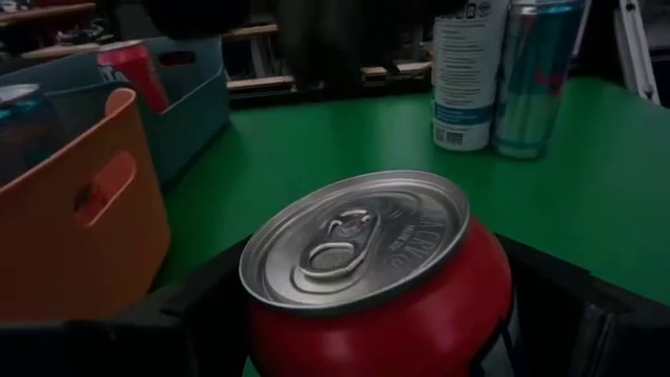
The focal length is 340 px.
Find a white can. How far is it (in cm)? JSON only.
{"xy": [468, 30], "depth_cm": 27.9}
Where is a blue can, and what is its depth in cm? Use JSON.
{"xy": [542, 20], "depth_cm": 25.6}
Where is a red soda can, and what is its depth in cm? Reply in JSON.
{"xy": [124, 57], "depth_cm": 40.1}
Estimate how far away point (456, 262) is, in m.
0.073
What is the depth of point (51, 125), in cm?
19.6
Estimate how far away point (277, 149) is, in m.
0.402
